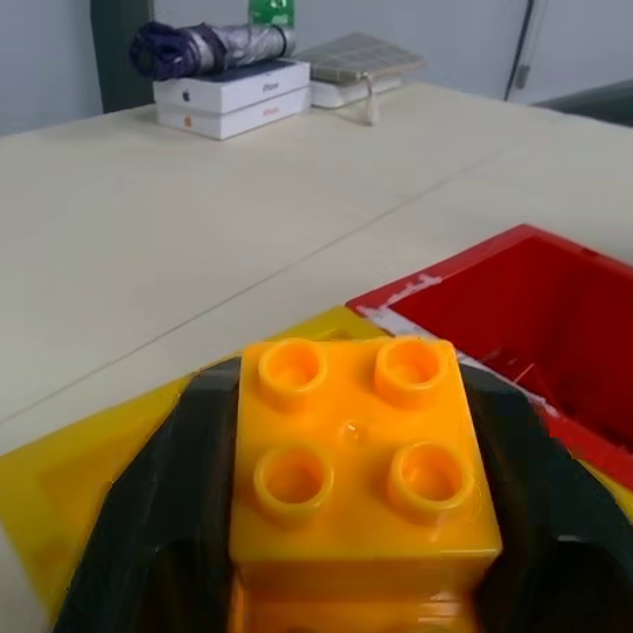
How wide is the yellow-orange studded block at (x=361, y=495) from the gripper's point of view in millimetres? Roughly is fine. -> 32 millimetres
